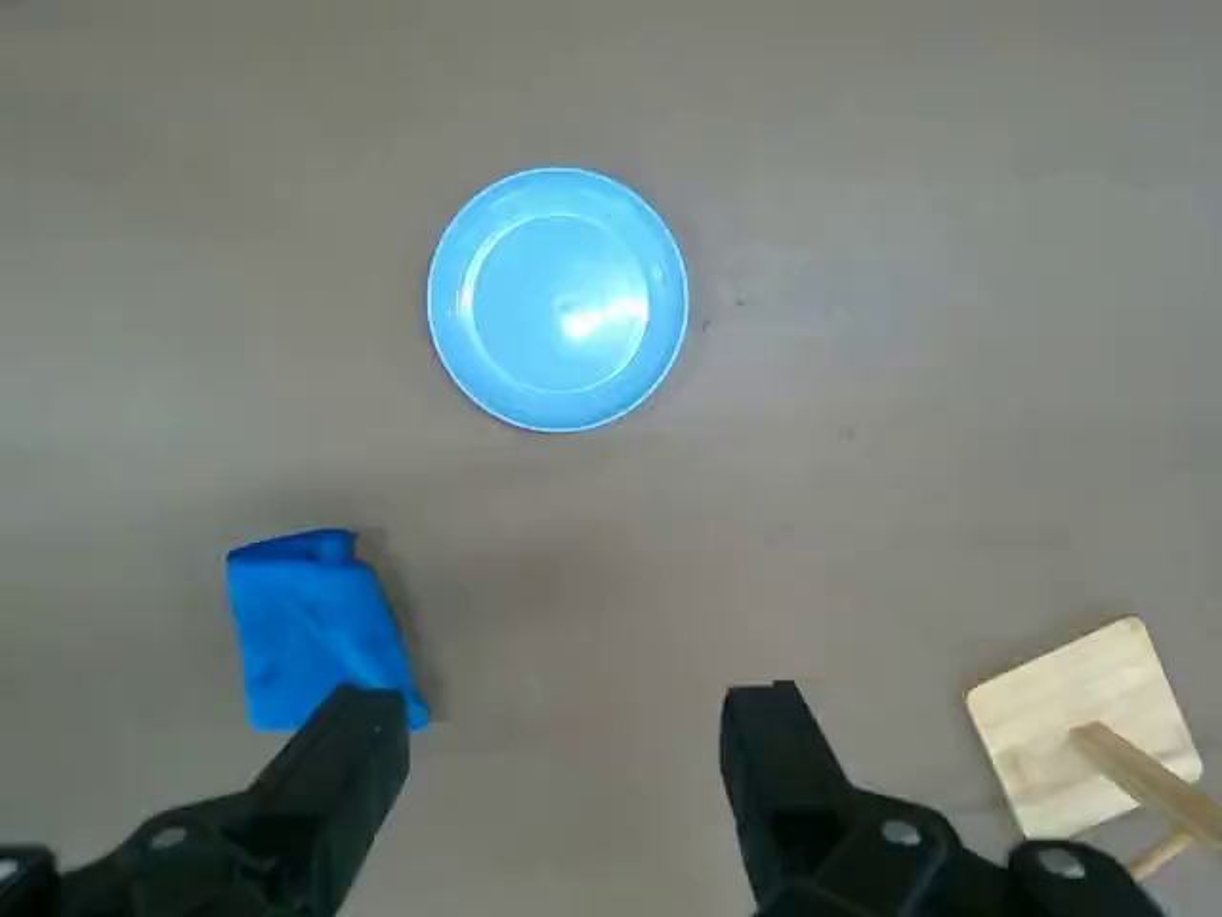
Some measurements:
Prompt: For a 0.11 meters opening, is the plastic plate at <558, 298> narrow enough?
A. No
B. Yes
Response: A

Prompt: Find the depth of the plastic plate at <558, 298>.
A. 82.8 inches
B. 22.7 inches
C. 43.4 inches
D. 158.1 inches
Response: B

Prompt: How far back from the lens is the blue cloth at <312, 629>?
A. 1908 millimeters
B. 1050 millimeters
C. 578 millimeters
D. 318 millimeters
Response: C

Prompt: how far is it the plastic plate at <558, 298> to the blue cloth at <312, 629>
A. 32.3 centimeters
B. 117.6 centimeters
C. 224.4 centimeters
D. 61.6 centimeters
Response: A

